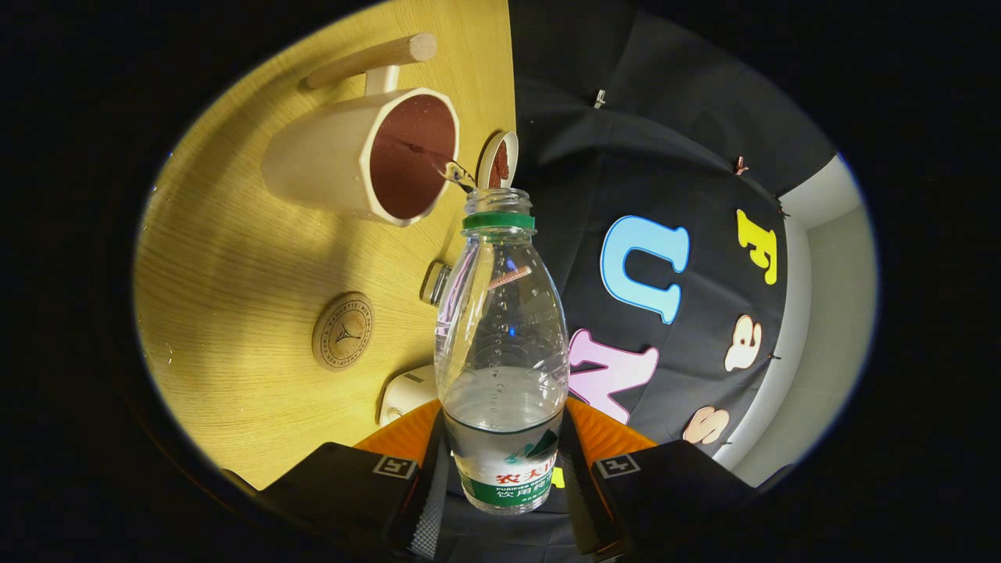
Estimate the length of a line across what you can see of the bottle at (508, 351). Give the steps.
Physical size ≈ 5.4 cm
Endpoints: (435, 351), (566, 351)
Apparent size = 566 − 435 = 131 px
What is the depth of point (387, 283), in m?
0.30
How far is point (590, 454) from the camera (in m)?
0.08
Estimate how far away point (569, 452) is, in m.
0.09
